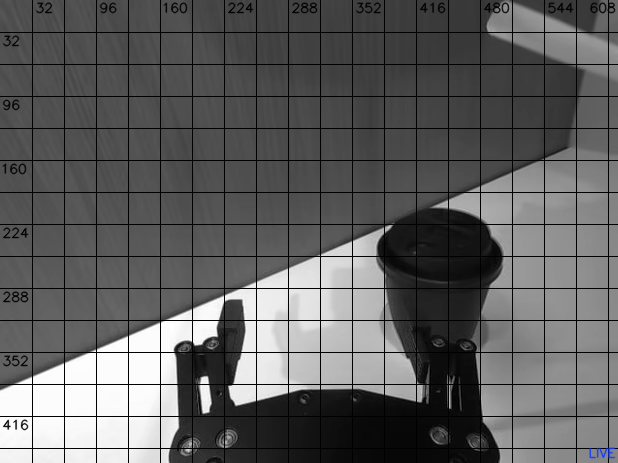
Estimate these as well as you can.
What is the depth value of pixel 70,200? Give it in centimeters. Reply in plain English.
Close to 30.3cm.

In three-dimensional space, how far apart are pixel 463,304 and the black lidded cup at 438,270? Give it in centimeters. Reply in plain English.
I get 3.4cm.

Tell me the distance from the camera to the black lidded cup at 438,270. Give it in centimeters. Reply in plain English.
The camera is 25.1cm from the black lidded cup at 438,270.

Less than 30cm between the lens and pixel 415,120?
no

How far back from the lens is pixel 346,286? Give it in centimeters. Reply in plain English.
I'd say 39.5cm.

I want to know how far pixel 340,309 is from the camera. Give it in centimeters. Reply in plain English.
Pixel 340,309 sits about 36.7cm away.

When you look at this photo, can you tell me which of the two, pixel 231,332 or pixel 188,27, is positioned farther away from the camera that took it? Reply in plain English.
I think pixel 188,27.

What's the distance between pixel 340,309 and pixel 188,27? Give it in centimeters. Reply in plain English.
Roughly 27.7cm.

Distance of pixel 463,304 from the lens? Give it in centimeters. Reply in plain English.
Roughly 26.1cm from the viewpoint.

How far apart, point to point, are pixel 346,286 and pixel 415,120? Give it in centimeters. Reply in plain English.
About 22.3cm apart.

